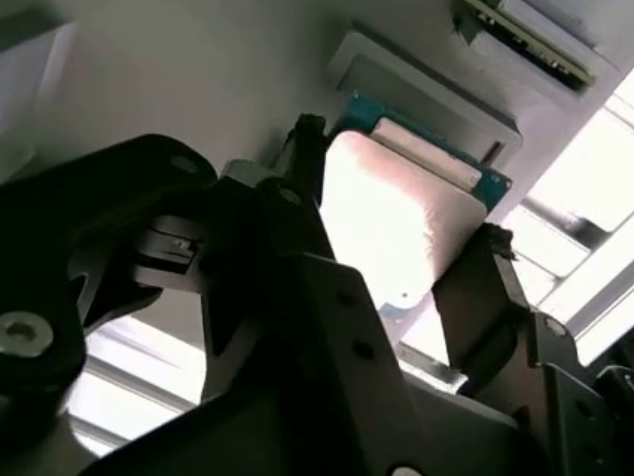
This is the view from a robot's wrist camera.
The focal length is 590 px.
Prompt: Could you estimate how far the spot at [246, 402] is from the camera in cm? A rough figure will do. Tell me briefly.
Response: Estimated at 7 centimetres.

Prompt: Compared with the spot at [466, 148], is the spot at [545, 194] farther from the camera?
Response: yes

Prompt: Please report how much more distance separates the camera from the spot at [131, 319] than from the spot at [273, 26]. (Unit: cm) A rough figure will do. Answer in a sentence.
Response: That's about 7 centimetres.

Prompt: Distance of the spot at [404, 430] from the lens in cm? A rough figure will do. Tell me briefly.
Response: Estimated at 7 centimetres.

Prompt: Could you estimate how far the spot at [329, 332] is from the camera in cm? A rough figure will do. Tell me briefly.
Response: Looks like 8 centimetres.

Prompt: Distance from the spot at [329, 332] to the spot at [131, 319] in cm? A rough figure will do. Tell me briefly.
Response: roughly 18 centimetres

